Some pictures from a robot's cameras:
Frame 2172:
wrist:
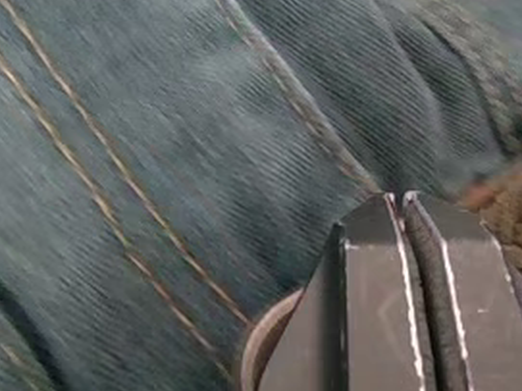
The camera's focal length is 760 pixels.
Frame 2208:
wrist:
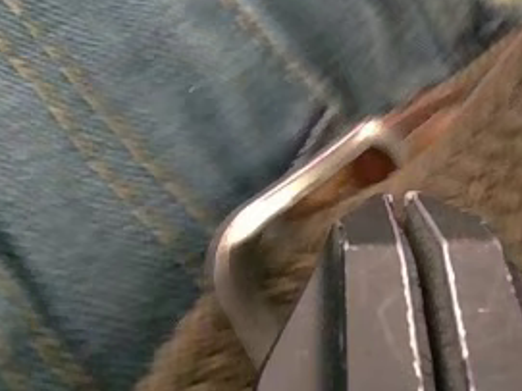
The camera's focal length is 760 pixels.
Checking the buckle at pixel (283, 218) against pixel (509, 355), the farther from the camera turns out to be the buckle at pixel (283, 218).
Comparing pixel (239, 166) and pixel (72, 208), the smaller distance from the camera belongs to pixel (72, 208).
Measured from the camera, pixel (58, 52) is 12 cm away.
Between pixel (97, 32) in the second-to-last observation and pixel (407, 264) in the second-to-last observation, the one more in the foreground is pixel (407, 264) in the second-to-last observation.
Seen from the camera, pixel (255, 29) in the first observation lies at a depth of 13 cm.
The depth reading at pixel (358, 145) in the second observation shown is 12 cm.
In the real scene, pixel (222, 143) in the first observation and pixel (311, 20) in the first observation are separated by 3 cm, point to point.
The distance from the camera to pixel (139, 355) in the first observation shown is 10 cm.
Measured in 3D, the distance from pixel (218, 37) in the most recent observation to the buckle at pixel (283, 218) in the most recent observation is 4 cm.
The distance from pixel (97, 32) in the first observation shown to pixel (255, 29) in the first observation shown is 3 cm.
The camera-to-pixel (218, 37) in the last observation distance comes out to 14 cm.
